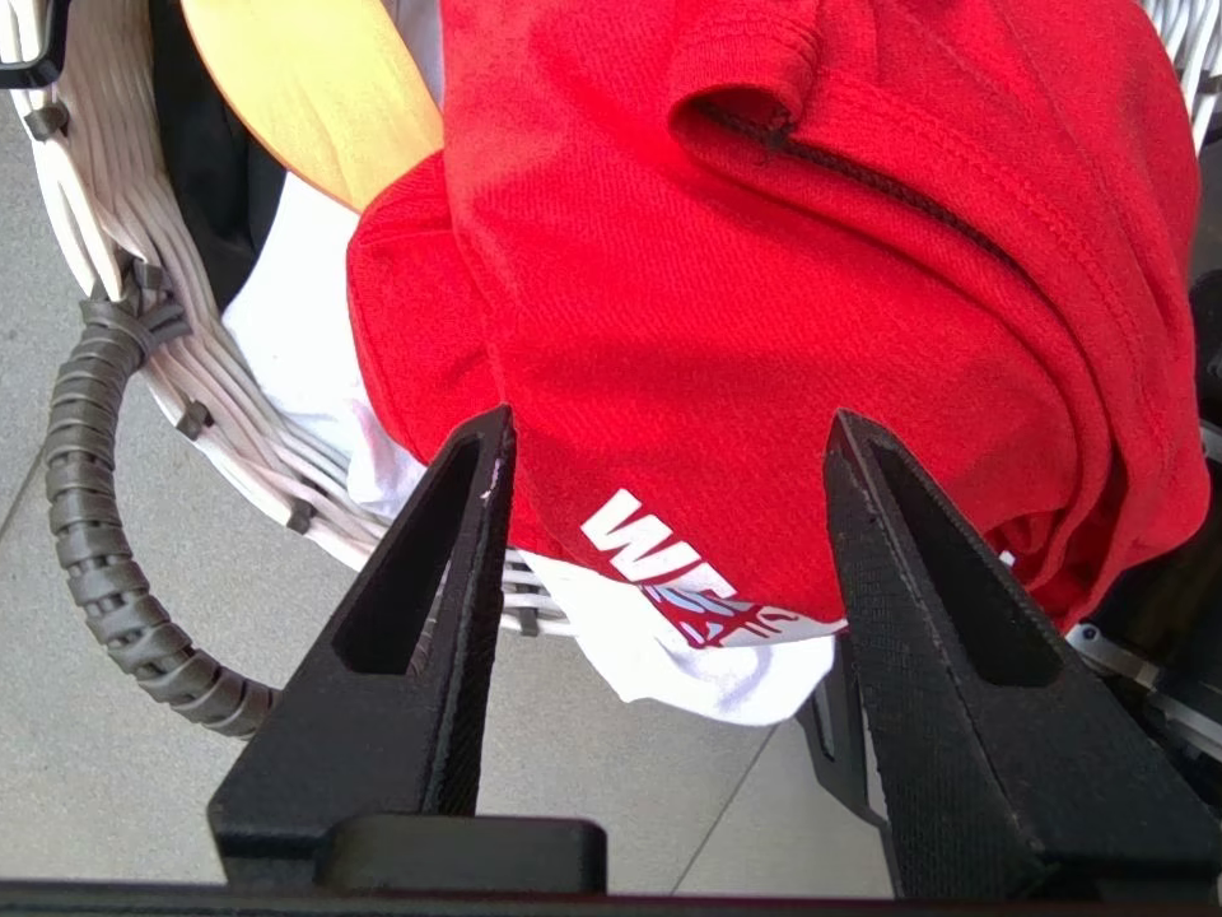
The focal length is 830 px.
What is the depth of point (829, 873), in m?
0.83
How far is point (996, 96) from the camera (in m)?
0.17
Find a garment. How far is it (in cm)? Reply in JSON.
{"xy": [751, 256], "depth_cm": 16.4}
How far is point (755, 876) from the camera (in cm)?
78.5
